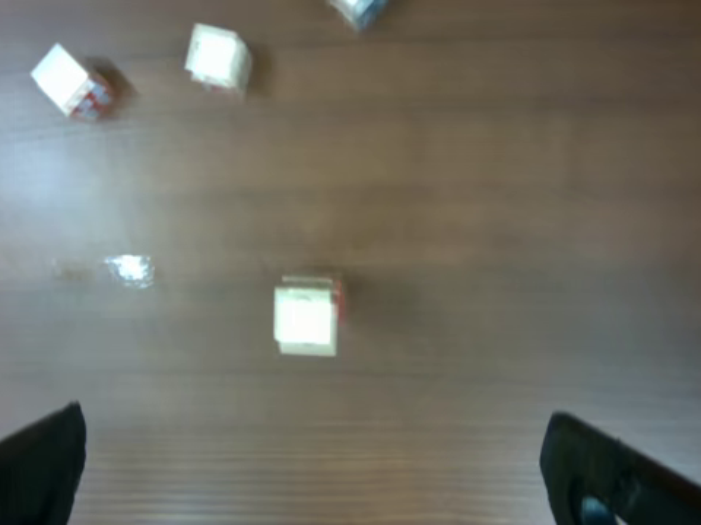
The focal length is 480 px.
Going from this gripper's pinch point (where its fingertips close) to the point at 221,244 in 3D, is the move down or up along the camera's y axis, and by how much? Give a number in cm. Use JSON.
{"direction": "up", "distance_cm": 4.8}

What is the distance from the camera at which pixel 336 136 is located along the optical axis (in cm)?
33.4

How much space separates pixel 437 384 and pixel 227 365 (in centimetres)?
15.6

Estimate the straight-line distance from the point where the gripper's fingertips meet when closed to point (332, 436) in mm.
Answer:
277

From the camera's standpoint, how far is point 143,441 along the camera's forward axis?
0.355 m

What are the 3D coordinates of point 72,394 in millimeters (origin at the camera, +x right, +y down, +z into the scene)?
(-217, 103, 352)

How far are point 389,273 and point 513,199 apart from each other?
0.100 m

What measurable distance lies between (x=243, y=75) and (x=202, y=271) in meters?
0.143

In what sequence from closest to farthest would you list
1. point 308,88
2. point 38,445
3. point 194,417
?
point 38,445, point 308,88, point 194,417

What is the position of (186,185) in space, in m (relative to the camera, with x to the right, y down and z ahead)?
(-0.120, -0.056, 0.337)

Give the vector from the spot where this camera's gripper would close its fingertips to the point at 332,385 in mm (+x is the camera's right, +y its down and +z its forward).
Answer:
(-6, 57, 256)

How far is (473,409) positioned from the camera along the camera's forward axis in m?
0.352

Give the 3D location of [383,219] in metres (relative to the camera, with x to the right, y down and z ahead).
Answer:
(0.023, -0.031, 0.339)

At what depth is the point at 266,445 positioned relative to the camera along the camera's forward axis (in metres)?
0.355

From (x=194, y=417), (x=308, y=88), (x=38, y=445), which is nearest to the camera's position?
(x=38, y=445)

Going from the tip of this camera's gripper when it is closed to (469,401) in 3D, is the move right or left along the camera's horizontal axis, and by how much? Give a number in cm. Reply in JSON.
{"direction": "right", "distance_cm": 9.4}

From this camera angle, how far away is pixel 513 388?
0.351 meters

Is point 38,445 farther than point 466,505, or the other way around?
point 466,505

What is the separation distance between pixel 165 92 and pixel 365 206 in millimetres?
166

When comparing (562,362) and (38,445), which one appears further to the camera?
(562,362)

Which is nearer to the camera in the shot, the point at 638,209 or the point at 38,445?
the point at 38,445

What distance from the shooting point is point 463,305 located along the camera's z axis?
0.345m

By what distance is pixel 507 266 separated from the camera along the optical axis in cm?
34.2

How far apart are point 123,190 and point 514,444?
34.3 centimetres

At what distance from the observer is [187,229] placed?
1.116ft

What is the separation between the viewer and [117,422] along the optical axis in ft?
1.161

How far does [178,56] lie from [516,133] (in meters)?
0.244
